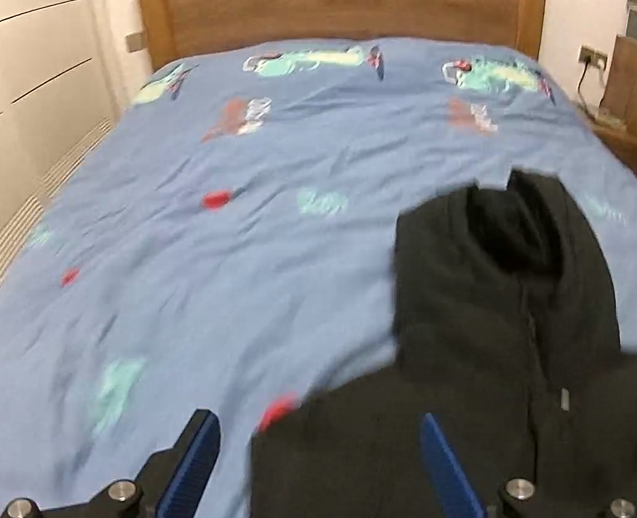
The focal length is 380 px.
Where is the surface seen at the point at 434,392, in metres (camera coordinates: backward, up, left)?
(-0.281, -0.105, -0.094)

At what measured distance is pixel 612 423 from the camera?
9.47 inches

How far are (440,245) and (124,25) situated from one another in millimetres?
1591

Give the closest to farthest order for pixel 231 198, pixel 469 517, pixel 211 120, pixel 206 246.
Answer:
pixel 469 517, pixel 206 246, pixel 231 198, pixel 211 120

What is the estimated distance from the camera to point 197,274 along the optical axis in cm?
44.8

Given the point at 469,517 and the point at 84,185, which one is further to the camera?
the point at 84,185

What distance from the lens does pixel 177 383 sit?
334 mm

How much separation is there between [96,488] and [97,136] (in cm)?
144.4

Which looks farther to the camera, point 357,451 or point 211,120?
point 211,120

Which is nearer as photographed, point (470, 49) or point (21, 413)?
point (21, 413)

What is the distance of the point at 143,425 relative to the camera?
0.977 feet

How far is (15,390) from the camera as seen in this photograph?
11.69 inches

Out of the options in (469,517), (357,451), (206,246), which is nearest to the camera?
(469,517)

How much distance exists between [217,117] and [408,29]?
86.2cm

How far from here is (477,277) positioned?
1.051ft

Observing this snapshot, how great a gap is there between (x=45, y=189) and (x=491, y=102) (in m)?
1.348

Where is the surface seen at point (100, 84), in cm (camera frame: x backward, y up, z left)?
(-127.6, 76.7, 89.9)

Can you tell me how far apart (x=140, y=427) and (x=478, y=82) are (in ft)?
3.608

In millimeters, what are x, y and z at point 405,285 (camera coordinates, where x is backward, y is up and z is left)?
(-353, -24, -83)

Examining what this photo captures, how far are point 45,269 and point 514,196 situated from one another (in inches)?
26.16

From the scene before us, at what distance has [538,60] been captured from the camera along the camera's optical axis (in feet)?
4.077

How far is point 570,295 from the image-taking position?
306 millimetres

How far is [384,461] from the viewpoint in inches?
9.32
